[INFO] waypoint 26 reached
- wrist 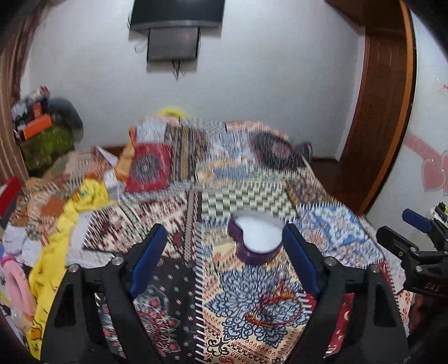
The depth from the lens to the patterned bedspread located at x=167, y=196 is 0.351 m.
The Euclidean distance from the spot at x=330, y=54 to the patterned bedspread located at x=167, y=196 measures 2.003 m.
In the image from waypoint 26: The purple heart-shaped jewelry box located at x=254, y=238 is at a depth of 0.250 m.
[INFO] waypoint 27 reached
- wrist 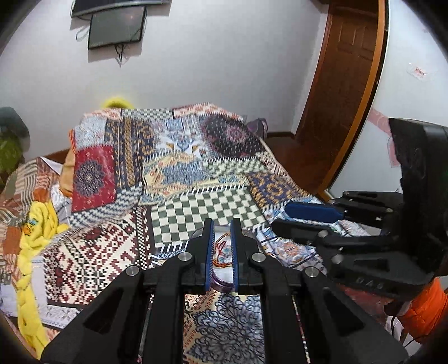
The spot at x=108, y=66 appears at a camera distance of 0.808 m.
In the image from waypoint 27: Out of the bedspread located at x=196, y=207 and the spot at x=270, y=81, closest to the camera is the bedspread located at x=196, y=207.
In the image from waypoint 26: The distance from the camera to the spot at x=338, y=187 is 1.610 m.
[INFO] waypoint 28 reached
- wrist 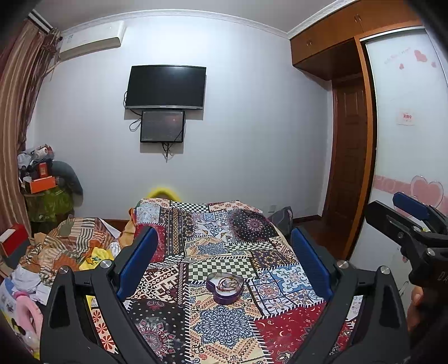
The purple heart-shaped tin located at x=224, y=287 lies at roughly 0.383 m from the camera.
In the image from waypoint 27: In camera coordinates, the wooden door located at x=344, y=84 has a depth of 1.270 m.
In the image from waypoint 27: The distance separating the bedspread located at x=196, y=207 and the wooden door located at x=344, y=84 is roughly 1.942 m.
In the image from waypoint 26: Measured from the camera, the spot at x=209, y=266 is 0.237 m away.
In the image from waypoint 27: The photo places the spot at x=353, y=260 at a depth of 0.075 m.
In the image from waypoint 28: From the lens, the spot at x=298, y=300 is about 0.326 m away.
